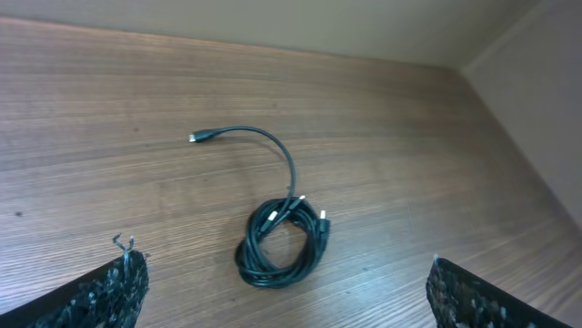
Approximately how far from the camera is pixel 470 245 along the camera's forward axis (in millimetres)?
548

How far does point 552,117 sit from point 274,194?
31.52 inches

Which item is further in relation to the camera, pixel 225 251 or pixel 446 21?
pixel 446 21

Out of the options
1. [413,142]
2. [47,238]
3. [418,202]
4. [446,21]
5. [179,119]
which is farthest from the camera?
[446,21]

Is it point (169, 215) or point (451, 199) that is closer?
point (169, 215)

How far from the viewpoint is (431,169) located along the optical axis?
2.031ft

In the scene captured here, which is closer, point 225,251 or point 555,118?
point 225,251

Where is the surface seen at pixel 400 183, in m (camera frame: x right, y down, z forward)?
(0.206, 0.036, 0.557)

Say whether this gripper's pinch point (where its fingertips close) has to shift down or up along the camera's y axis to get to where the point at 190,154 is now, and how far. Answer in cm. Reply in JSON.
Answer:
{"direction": "up", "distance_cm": 4.8}

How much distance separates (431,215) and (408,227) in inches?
2.79

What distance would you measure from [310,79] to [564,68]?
668 millimetres

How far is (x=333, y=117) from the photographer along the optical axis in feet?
1.893

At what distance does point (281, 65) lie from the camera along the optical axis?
0.594 m

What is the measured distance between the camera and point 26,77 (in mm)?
373

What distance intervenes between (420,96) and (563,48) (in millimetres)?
372

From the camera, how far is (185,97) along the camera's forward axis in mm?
458

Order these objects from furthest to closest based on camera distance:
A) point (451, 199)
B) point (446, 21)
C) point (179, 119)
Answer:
point (446, 21)
point (451, 199)
point (179, 119)

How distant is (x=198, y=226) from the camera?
365mm

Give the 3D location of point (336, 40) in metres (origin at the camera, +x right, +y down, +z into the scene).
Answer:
(0.102, -0.280, 0.664)

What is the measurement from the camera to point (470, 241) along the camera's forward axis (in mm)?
554

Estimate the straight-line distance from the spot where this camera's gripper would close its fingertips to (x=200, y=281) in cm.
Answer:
27.8

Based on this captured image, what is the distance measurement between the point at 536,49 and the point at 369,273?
802 millimetres

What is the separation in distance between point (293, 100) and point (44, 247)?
0.415 metres

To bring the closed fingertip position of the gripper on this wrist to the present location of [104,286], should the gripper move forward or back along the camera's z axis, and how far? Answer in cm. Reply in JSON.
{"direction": "back", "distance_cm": 2.2}

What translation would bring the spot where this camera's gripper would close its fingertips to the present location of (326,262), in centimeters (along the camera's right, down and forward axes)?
(5.0, 10.3, 31.5)

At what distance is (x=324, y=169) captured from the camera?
0.497m

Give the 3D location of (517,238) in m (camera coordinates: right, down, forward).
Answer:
(0.481, 0.156, 0.620)
